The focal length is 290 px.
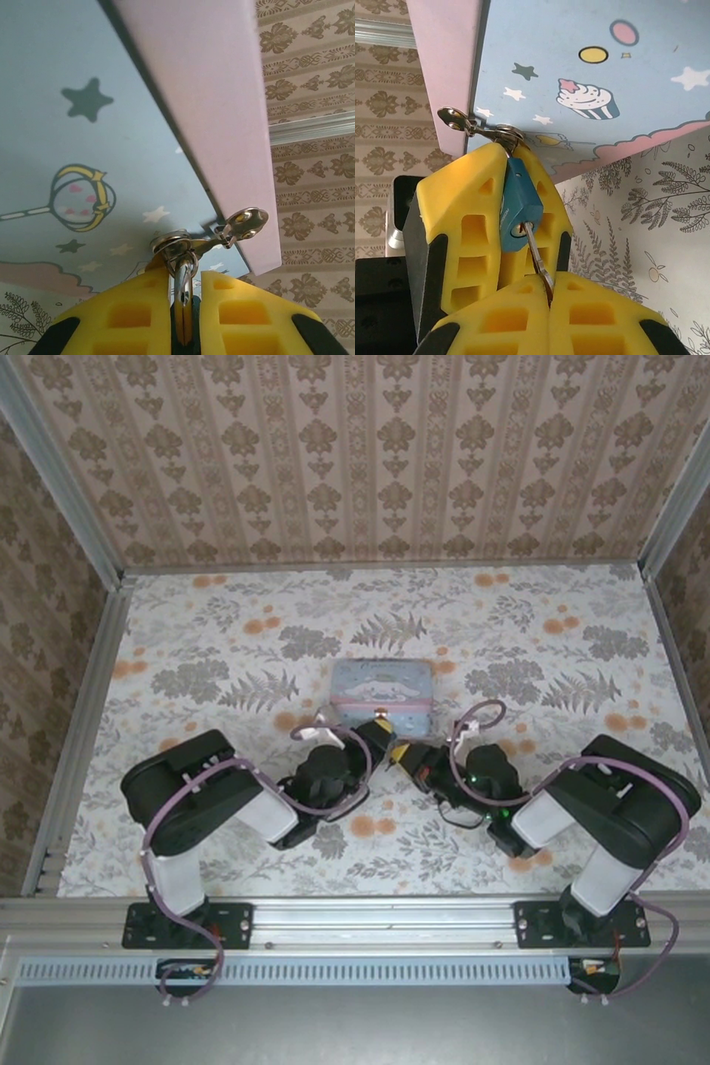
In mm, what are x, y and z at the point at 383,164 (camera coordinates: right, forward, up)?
(-353, 696, 31)

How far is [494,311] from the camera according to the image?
0.071 m

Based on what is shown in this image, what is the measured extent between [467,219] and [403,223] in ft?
0.274

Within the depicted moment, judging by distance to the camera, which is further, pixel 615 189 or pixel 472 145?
pixel 615 189

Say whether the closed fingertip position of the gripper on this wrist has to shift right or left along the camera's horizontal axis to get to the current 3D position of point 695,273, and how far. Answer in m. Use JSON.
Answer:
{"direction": "right", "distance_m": 0.070}

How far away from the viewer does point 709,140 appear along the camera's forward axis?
12.1cm

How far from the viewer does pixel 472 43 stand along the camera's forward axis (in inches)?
2.73

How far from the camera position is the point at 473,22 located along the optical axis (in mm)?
62

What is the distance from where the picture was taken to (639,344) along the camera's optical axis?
0.054 meters

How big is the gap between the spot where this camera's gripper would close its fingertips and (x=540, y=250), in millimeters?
24

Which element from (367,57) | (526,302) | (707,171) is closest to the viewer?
(526,302)

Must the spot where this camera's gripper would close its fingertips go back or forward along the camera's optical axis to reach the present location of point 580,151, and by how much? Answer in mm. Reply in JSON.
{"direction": "forward", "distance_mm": 25}

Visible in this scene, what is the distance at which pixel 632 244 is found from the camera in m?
0.178

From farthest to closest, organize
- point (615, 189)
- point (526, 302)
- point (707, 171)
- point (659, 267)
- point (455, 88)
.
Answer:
point (615, 189)
point (659, 267)
point (707, 171)
point (455, 88)
point (526, 302)

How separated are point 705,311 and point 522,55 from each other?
130 millimetres

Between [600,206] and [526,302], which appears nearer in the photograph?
[526,302]

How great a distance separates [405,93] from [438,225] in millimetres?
740

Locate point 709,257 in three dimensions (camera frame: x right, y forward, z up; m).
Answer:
(0.077, 0.121, -0.035)

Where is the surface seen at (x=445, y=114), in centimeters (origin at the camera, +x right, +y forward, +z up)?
(-3.3, 11.0, 2.4)

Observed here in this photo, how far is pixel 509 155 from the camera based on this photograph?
0.107 m

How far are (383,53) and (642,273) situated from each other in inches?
31.86

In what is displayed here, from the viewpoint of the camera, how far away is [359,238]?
659mm

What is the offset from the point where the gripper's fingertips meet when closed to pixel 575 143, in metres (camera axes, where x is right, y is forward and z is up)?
(0.012, 0.019, 0.049)

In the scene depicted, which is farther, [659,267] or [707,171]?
[659,267]

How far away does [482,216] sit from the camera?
10.2cm

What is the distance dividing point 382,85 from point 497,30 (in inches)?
30.73

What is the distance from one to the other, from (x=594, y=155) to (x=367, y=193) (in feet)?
2.269
